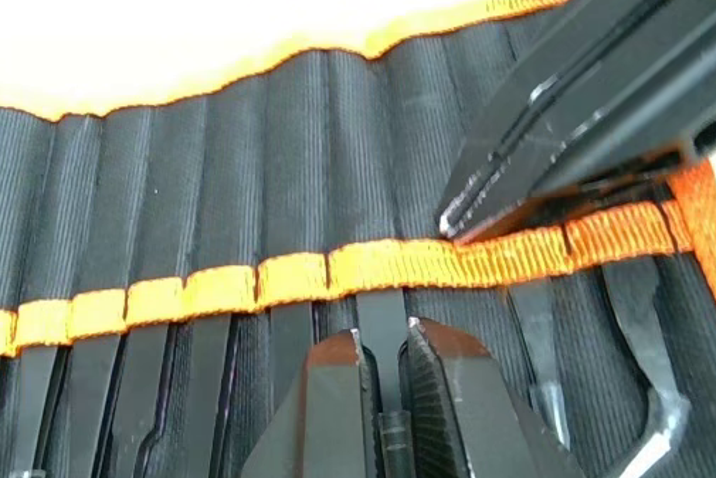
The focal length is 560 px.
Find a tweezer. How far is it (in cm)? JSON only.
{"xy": [667, 54], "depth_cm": 8.9}
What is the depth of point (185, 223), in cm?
13.2
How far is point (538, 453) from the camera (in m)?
0.063
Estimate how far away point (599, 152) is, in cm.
9.4
